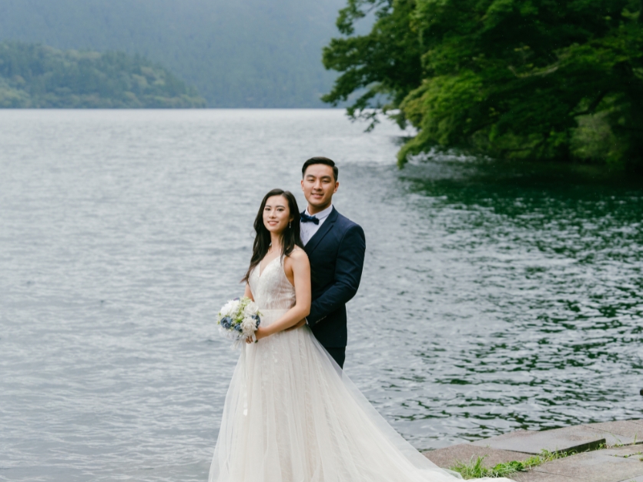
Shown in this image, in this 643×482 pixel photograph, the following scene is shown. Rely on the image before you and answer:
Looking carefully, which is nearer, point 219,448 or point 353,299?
point 219,448

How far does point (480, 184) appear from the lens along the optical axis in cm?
4357

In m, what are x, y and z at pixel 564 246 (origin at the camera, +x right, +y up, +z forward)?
(6.71, -0.16, 25.55)

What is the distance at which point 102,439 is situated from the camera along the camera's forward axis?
36.1 feet

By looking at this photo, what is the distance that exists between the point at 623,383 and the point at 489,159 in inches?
1841

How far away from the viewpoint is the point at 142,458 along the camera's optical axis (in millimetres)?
10268

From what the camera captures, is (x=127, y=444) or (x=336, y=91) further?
(x=336, y=91)

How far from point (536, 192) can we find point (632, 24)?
410 inches

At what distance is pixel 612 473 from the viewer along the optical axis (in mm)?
6943

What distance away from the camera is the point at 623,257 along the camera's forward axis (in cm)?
2345

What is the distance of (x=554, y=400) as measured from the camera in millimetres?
12019

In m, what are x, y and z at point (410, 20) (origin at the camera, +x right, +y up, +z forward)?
(4.60, 11.35, 47.88)

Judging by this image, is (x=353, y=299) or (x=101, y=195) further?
(x=101, y=195)

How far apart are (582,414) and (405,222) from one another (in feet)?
66.5

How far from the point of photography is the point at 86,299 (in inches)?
786

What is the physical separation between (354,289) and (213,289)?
15.5m

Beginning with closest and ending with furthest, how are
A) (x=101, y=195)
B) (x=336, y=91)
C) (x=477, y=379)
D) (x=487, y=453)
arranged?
(x=487, y=453), (x=477, y=379), (x=101, y=195), (x=336, y=91)

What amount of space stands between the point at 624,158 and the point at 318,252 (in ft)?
150

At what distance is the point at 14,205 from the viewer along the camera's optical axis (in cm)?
3929

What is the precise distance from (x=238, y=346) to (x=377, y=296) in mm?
13443

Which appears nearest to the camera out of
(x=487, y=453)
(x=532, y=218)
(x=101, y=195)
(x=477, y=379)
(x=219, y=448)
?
(x=219, y=448)

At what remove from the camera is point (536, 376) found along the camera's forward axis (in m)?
13.2

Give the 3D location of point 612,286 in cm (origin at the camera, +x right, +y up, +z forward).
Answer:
(625, -98, 1983)
